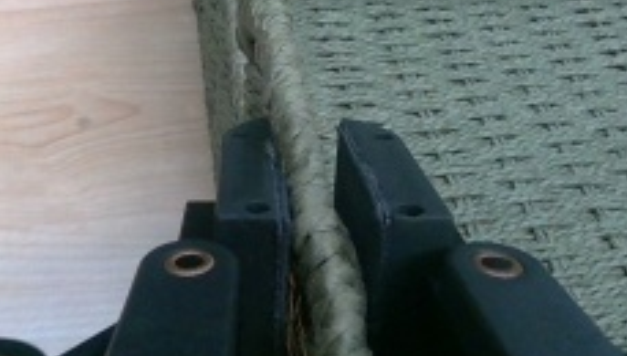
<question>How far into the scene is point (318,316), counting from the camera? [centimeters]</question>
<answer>8.3 centimeters</answer>
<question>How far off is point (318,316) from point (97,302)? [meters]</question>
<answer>0.124 meters</answer>
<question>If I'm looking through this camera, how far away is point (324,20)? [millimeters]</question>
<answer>262 millimeters</answer>
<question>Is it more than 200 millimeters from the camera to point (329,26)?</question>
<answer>yes</answer>
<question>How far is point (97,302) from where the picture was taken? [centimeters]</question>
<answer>18.4 centimeters</answer>
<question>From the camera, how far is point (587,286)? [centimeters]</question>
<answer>20.8 centimeters</answer>
